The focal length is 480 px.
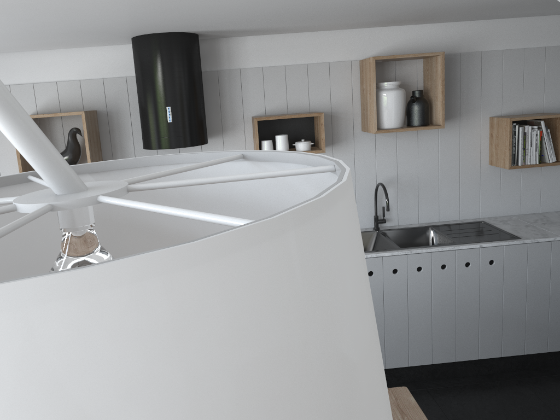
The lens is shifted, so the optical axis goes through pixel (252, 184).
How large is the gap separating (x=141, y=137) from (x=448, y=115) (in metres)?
2.15

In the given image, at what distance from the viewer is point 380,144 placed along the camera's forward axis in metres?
3.41

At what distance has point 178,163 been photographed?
537 mm

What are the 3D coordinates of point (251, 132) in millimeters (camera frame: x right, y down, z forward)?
(-3, -360, 3344)

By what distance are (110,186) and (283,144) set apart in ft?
9.20

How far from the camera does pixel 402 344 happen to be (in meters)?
3.06

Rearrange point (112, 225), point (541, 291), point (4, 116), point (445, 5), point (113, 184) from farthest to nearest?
point (541, 291), point (445, 5), point (112, 225), point (113, 184), point (4, 116)

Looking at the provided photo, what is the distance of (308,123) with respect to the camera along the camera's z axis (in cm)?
336

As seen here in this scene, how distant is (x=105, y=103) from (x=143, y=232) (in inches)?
114

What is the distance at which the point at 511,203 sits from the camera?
3.55 meters

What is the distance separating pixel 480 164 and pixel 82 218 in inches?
142

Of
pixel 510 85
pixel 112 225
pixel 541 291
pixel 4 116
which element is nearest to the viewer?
pixel 4 116

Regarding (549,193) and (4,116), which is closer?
(4,116)

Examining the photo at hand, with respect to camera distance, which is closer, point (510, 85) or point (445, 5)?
point (445, 5)

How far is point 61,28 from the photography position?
2419mm

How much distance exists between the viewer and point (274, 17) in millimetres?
2571

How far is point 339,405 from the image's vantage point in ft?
0.79

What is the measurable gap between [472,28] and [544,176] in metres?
1.21

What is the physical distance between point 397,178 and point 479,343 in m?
1.20

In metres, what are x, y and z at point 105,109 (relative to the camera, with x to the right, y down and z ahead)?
(-0.99, -0.50, 3.26)

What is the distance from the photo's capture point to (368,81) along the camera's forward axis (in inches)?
124

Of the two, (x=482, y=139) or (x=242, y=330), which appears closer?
(x=242, y=330)

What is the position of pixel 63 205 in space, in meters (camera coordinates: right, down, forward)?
(-0.12, 0.01, 0.31)
